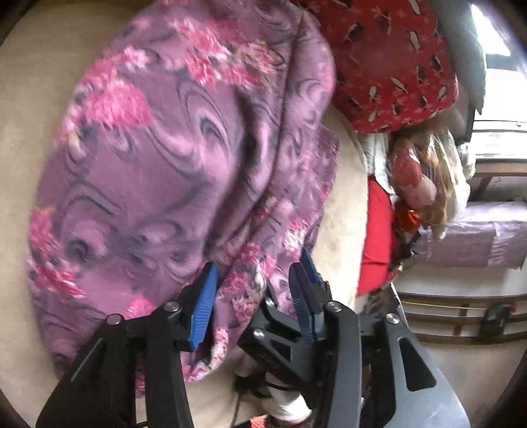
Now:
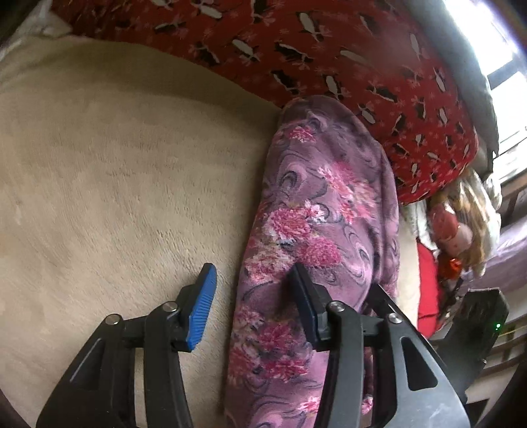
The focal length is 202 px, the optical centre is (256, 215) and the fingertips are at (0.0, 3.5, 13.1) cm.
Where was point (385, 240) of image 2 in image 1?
[281, 125]
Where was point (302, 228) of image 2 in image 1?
[107, 73]
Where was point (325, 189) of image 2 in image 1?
[169, 37]
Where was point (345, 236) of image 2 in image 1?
[178, 94]
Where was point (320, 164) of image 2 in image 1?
[177, 17]
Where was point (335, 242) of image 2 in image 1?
[148, 96]
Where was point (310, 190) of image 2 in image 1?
[141, 37]
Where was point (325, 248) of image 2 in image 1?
[127, 100]
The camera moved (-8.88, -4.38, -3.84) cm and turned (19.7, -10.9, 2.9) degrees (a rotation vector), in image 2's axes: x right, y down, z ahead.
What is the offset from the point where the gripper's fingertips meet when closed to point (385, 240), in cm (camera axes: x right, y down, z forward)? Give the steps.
In image 1: (281, 125)
Lens distortion: too large to triangulate
Estimated depth ≈ 16.4 cm
Right of the camera ≈ 12.3 cm
Down from the camera ≈ 2.4 cm
Offset = (right, down, depth) − fingertips = (12.3, 2.4, 16.4) − (0.0, 3.5, 13.1) = (12.3, -1.1, 3.3) cm
Would closing now pinch that exact spot? no
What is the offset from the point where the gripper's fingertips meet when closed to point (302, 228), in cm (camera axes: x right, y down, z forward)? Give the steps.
In image 1: (107, 73)
Lens distortion: too large to triangulate
Estimated depth ≈ 13.2 cm
Right of the camera = (x − centre x) × depth / focal length = (302 − 256) × 13.2 / 202 = 3.0 cm
Down from the camera = (y − centre y) × depth / focal length = (228 − 215) × 13.2 / 202 = 0.8 cm
Offset = (right, down, depth) − fingertips = (3.0, 0.8, 13.2) − (0.0, 3.5, 13.1) = (3.0, -2.7, 0.1) cm
Would closing now pinch that exact spot? no
